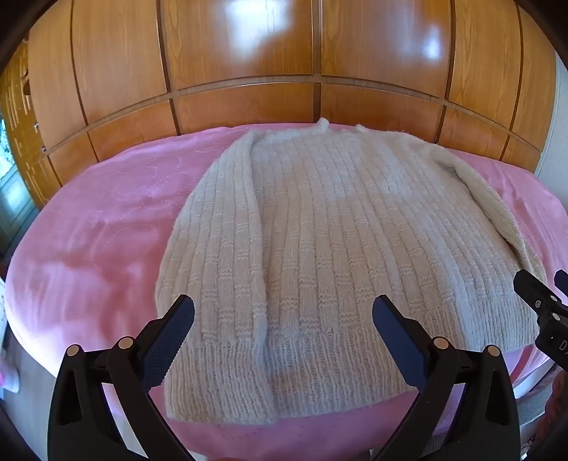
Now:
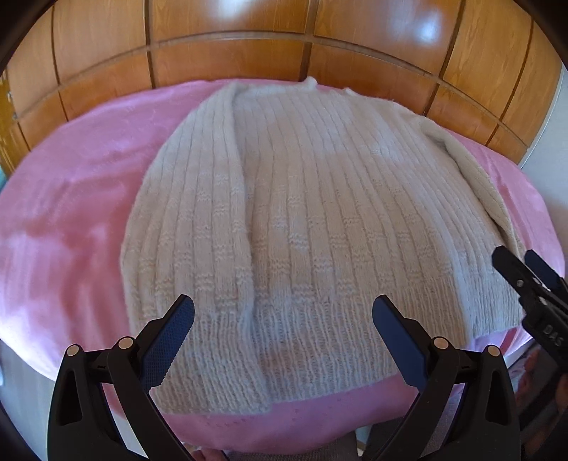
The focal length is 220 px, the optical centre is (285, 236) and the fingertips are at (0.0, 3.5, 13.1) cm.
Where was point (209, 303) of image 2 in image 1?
[229, 332]
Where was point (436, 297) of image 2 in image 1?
[438, 324]
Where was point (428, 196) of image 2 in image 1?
[434, 227]
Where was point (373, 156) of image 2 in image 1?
[381, 194]
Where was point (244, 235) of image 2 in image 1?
[260, 276]
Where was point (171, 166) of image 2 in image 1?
[198, 215]
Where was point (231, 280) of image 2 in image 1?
[248, 314]
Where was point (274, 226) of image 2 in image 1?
[286, 268]
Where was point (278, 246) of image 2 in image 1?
[289, 285]
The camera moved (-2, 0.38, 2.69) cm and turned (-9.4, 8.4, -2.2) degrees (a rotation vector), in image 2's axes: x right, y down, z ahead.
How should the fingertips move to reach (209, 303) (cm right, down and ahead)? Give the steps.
In image 1: (229, 332)
Lens distortion: small
With the camera's turn undone = (229, 332) rotated by (9.4, -8.4, 2.2) degrees = (194, 292)
Shift in x = 194 - 209 = -15 px
Pixels from centre = 194 - 285 = -91 px
Depth = (focal length * move right - pixels from centre * move ahead) / shift = (220 * (-2) - (-91) * 2.69) / (-15) = (-440 - (-244.79)) / (-15) = -195.21 / (-15) = 13.0 cm
Right of the camera ~ -4.9 cm
Down from the camera ~ 4.3 cm
Offset = (right, down, depth) - fingertips = (-4.9, 4.3, 13.0) - (0.0, 3.5, 13.1) = (-4.9, 0.8, -0.1) cm
Between the fingers? maybe
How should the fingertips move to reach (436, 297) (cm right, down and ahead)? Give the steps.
In image 1: (438, 324)
Lens distortion: large, but it mostly cancels out here
With the camera's turn undone = (438, 324) rotated by (9.4, -8.4, 2.2) degrees = (386, 284)
Shift in x = 386 - 436 = -50 px
Pixels from centre = 386 - 285 = 101 px
Depth = (focal length * move right - pixels from centre * move ahead) / shift = (220 * (-2) - 101 * 2.69) / (-50) = (-440 - 271.69) / (-50) = -711.69 / (-50) = 14.2 cm
Right of the camera ~ 12.2 cm
Down from the camera ~ 4.9 cm
Offset = (right, down, depth) - fingertips = (12.2, 4.9, 14.2) - (0.0, 3.5, 13.1) = (12.2, 1.4, 1.1) cm
Between the fingers? no
